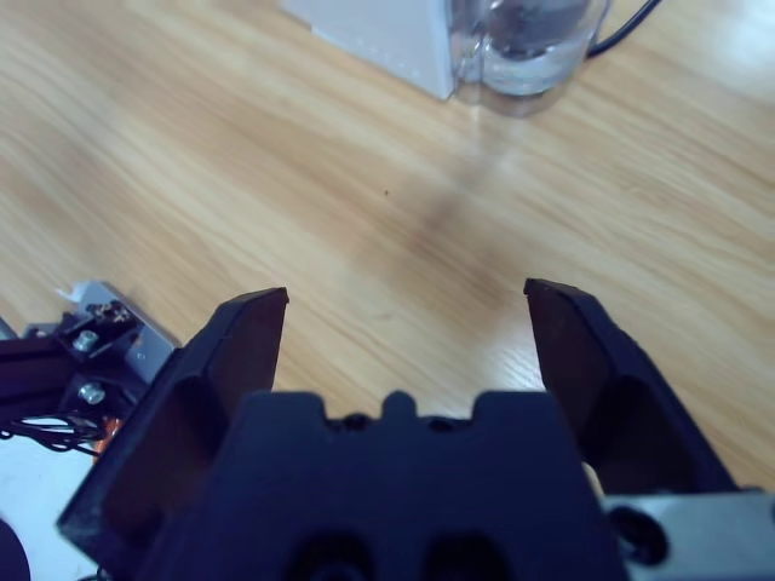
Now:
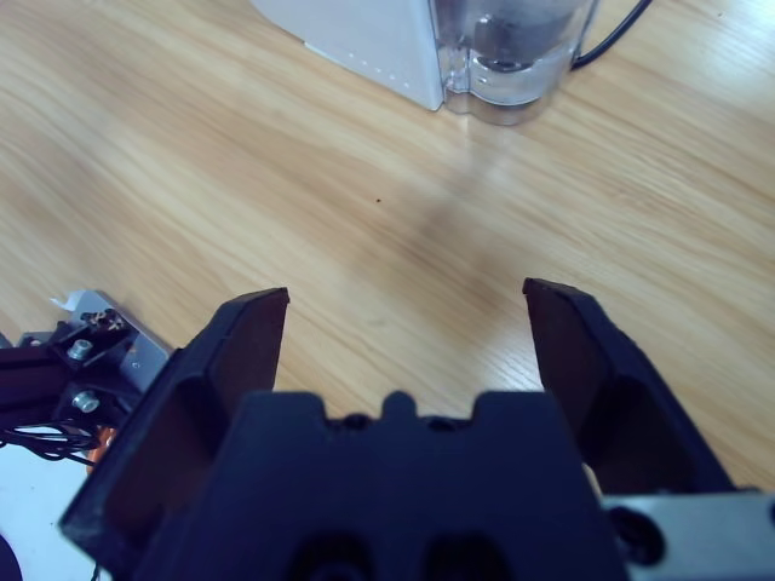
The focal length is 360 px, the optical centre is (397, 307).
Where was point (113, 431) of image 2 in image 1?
[118, 423]
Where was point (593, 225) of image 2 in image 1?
[606, 220]
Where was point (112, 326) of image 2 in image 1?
[117, 317]
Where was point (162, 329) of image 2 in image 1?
[168, 321]
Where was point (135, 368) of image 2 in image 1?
[140, 359]
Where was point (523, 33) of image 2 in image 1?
[540, 19]
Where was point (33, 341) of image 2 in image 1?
[38, 333]
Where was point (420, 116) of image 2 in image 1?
[430, 106]
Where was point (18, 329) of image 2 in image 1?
[23, 319]
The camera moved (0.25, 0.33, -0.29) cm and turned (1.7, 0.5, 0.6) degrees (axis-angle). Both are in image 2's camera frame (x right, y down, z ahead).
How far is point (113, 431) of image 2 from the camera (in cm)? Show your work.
In image 1: (118, 423)
Lens distortion: small
Corrected for the turn = (118, 423) rotated by (-1.7, -0.5, -0.6) degrees = (111, 439)
Parallax in y = 439 - 431 = 8 px, too small to triangulate
Depth ≈ 28.8 cm
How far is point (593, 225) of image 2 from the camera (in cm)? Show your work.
In image 1: (606, 220)
Lens distortion: small
Corrected for the turn = (606, 220) rotated by (-1.7, -0.5, -0.6) degrees = (600, 229)
Parallax in x = 600 - 593 = 7 px, too small to triangulate
Depth ≈ 23.9 cm
